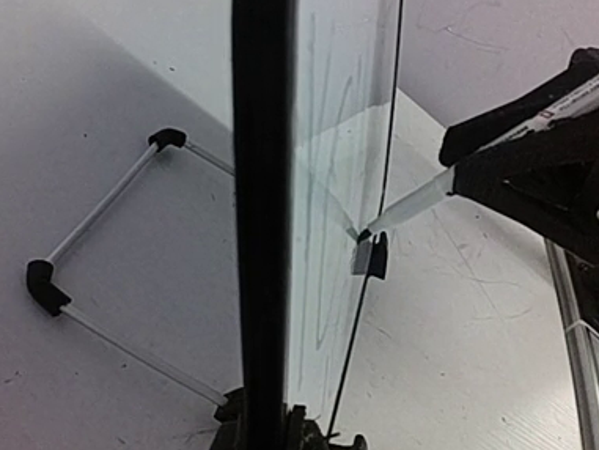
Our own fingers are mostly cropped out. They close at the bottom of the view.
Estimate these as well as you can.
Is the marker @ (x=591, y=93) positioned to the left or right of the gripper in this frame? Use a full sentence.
Compared with the jaws, the marker @ (x=591, y=93) is off to the right.
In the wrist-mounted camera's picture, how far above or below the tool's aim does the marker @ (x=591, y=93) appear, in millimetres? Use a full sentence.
Aligning the fingers with the marker @ (x=591, y=93), as seen in the wrist camera, takes a vertical move of 38 millimeters up.
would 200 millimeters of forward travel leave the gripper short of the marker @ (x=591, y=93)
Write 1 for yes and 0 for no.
0
